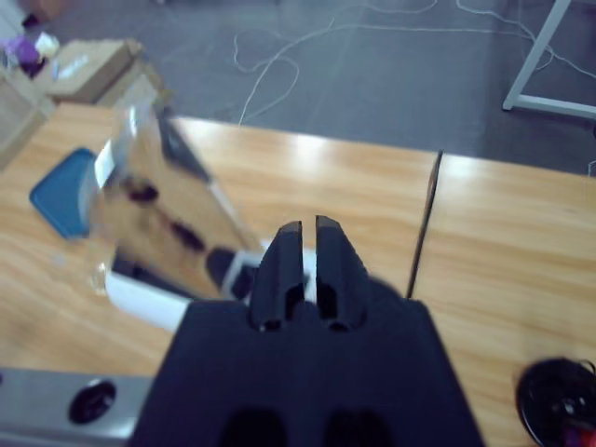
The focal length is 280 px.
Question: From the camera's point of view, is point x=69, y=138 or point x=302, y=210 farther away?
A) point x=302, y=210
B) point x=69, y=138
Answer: B) point x=69, y=138

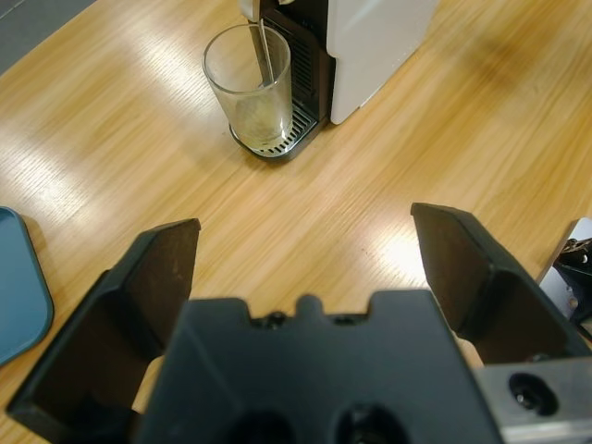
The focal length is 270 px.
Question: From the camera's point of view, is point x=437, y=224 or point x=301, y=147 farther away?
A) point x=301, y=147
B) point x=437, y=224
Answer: A) point x=301, y=147

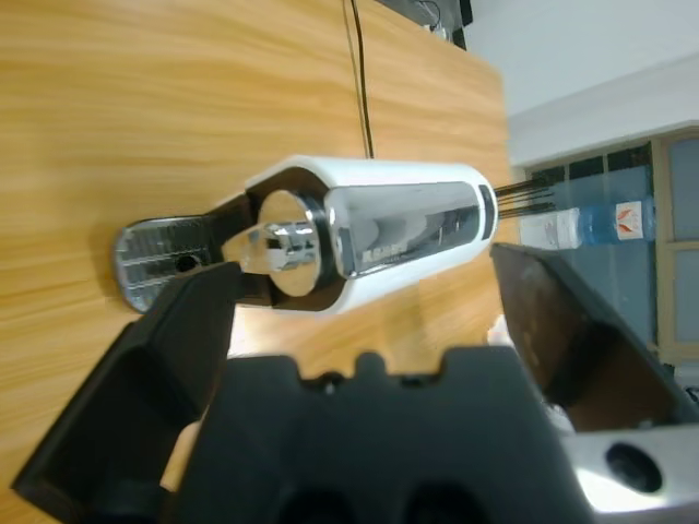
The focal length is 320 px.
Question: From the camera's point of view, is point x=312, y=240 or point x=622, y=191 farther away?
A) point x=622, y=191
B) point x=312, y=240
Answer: A) point x=622, y=191

